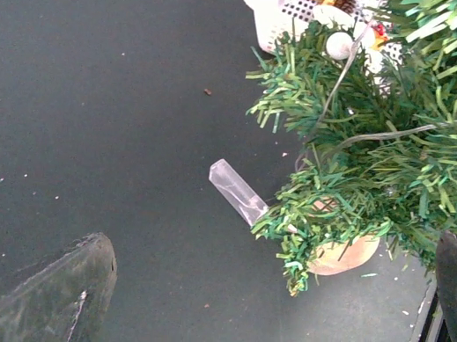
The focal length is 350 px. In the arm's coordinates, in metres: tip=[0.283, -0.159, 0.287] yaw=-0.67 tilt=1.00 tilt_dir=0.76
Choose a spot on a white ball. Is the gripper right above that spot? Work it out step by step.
White ball: pixel (339, 46)
Where the gripper would land: (215, 313)
Error right in the image ≈ 0.044 m
Error up in the image ≈ 0.125 m
Image right, in the arm's axes = (cos(yaw), sin(yaw)) = (cos(-0.67), sin(-0.67)) = (0.784, -0.621)
Image up, in the arm's axes = (-sin(yaw), cos(yaw)) = (0.621, 0.784)
Move = error right * image right + error up * image up = 0.044 * (0.784, -0.621) + 0.125 * (0.621, 0.784) = (0.112, 0.071) m
New position = tip + move = (0.283, -0.159) + (0.112, 0.071) = (0.395, -0.088) m
Length of the move = sqrt(0.112^2 + 0.071^2) = 0.133 m
Lined up (within 0.02 m)? 0.133 >= 0.02, so no
